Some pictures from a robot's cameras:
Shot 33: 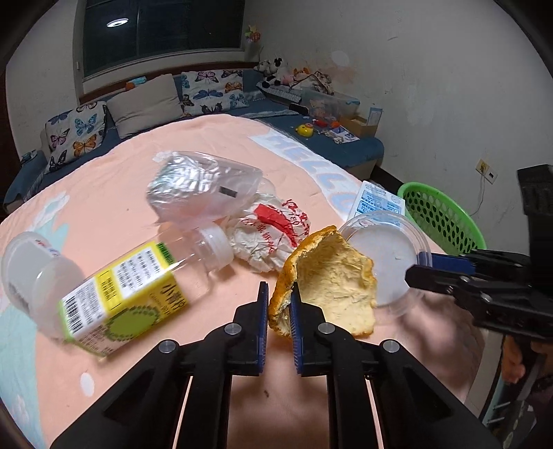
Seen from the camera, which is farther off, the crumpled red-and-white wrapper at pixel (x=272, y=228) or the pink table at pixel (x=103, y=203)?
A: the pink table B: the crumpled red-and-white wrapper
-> A: the pink table
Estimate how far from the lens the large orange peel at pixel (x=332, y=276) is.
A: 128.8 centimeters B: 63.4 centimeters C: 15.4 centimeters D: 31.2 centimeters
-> C: 15.4 centimeters
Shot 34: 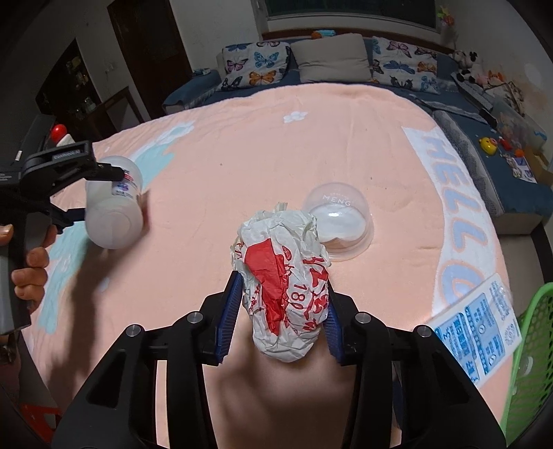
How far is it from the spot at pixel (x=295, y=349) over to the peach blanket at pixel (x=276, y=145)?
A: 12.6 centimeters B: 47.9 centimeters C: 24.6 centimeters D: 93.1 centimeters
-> C: 24.6 centimeters
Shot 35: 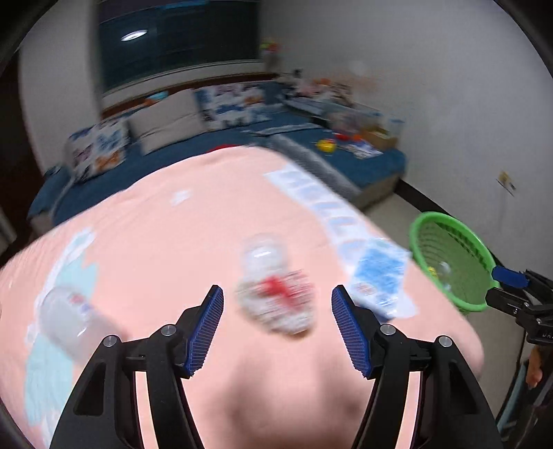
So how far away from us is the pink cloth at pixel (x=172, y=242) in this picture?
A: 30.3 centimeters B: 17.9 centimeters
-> A: 30.3 centimeters
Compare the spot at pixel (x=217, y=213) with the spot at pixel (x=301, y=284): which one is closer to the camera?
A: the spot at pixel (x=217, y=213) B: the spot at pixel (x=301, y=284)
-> B: the spot at pixel (x=301, y=284)
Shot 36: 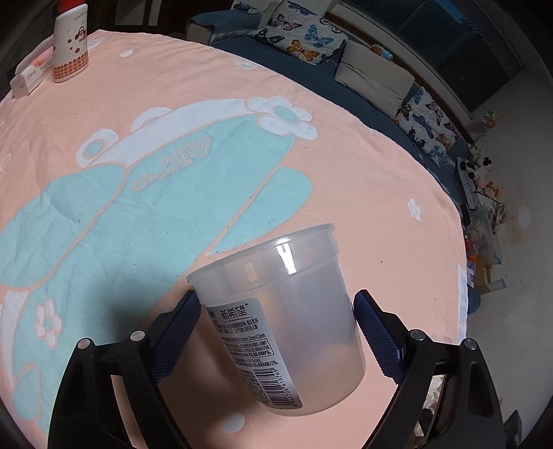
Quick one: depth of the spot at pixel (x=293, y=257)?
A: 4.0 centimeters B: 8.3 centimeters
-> B: 8.3 centimeters
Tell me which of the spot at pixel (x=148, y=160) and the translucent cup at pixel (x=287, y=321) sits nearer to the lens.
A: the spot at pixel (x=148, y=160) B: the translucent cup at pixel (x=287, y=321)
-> B: the translucent cup at pixel (x=287, y=321)
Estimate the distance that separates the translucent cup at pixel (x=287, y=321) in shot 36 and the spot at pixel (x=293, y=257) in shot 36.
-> 2.6 centimeters
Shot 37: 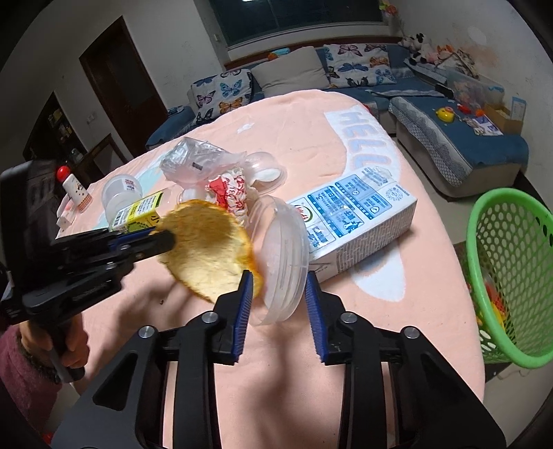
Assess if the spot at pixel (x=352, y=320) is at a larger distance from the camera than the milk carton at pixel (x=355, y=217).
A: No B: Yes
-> A: No
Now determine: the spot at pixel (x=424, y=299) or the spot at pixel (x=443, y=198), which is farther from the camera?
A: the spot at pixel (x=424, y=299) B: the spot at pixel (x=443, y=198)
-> B: the spot at pixel (x=443, y=198)
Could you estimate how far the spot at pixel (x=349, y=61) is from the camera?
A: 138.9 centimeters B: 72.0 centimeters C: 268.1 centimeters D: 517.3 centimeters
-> A: 138.9 centimeters
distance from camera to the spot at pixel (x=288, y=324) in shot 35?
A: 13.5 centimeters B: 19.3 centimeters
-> B: 19.3 centimeters
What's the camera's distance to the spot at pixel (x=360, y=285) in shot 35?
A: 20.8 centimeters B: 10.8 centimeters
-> A: 20.8 centimeters
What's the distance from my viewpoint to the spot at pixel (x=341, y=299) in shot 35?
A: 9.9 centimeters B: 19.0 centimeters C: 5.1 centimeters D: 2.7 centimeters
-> A: 9.9 centimeters
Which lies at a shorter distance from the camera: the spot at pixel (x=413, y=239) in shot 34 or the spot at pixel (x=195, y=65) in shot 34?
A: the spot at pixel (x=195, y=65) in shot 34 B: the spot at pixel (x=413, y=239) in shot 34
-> B: the spot at pixel (x=413, y=239) in shot 34
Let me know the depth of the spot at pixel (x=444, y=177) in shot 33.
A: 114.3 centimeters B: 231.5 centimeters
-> A: 114.3 centimeters
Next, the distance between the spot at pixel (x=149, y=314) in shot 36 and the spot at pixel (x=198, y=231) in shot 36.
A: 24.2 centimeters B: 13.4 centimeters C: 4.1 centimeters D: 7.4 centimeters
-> D: 7.4 centimeters
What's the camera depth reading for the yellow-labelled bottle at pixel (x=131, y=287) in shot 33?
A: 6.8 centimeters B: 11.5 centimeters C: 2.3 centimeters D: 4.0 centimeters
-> B: 11.5 centimeters
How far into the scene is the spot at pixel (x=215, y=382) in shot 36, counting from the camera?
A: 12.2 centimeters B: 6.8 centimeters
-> A: 12.2 centimeters
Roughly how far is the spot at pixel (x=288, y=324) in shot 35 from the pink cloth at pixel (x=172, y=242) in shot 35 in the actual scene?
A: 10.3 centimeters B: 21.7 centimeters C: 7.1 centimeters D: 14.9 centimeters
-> B: 21.7 centimeters
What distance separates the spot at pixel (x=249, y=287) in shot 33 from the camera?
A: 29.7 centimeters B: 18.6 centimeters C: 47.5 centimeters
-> B: 18.6 centimeters
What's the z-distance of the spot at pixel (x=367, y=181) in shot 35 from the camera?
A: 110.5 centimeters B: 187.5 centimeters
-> A: 110.5 centimeters
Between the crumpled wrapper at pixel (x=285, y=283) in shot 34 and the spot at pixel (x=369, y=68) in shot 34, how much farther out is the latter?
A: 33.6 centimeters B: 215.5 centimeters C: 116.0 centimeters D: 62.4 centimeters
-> C: 116.0 centimeters
